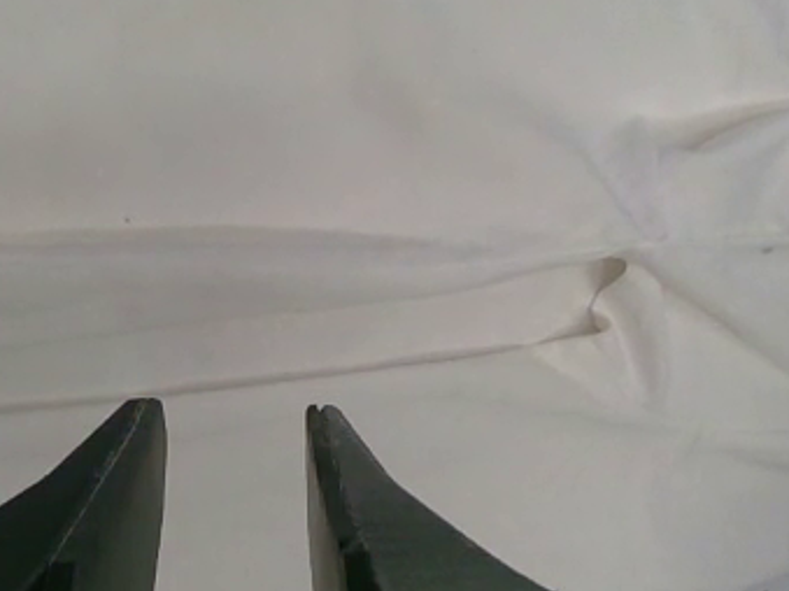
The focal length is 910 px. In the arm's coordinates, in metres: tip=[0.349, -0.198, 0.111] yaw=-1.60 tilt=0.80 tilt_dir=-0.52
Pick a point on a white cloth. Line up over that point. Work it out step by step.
White cloth: at (622, 215)
Going straight down, the gripper lands at: (78, 307)
Offset right in the picture ≈ 0.169 m
Offset up in the picture ≈ 0.020 m
Picture right, in the arm's axes = (cos(yaw), sin(yaw)) = (cos(-1.60), sin(-1.60)) = (-0.029, -1.000)
Picture up, in the arm's axes = (-sin(yaw), cos(yaw)) = (1.000, -0.029)
Move = offset right × picture right + offset up × picture up = 0.169 × (-0.029, -1.000) + 0.020 × (1.000, -0.029) = (0.015, -0.170) m
Target = tip + move = (0.349, -0.198) + (0.015, -0.170) = (0.364, -0.368) m
Length of the move = √(0.015² + (-0.170)²) = 0.171 m
Lined up before the move (within 0.02 m)? 0.171 ≥ 0.02, so no
